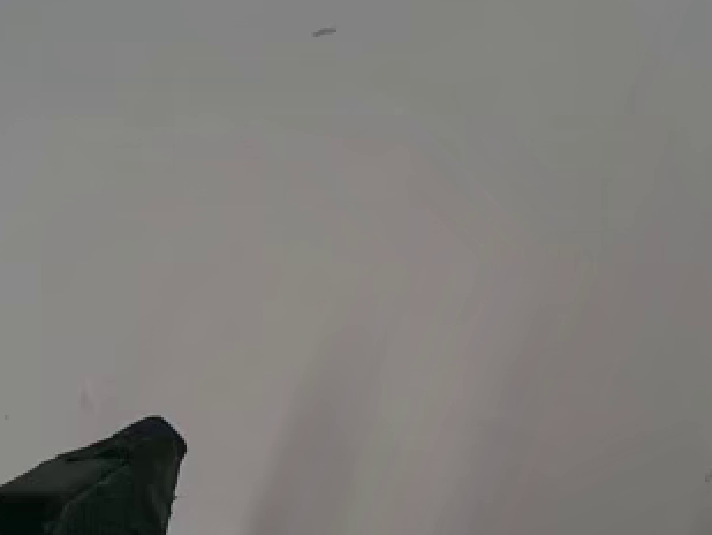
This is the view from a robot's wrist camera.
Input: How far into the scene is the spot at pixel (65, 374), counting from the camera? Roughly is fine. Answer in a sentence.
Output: The image puts the spot at pixel (65, 374) at a depth of 21 cm.
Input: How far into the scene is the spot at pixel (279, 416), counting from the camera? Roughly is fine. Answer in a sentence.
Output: The image puts the spot at pixel (279, 416) at a depth of 18 cm.
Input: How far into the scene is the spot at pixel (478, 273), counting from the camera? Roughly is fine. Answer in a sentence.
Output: The image puts the spot at pixel (478, 273) at a depth of 20 cm.
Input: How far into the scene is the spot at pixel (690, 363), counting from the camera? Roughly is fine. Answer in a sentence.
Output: The image puts the spot at pixel (690, 363) at a depth of 17 cm.
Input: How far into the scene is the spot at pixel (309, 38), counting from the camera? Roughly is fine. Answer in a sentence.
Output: The image puts the spot at pixel (309, 38) at a depth of 26 cm.
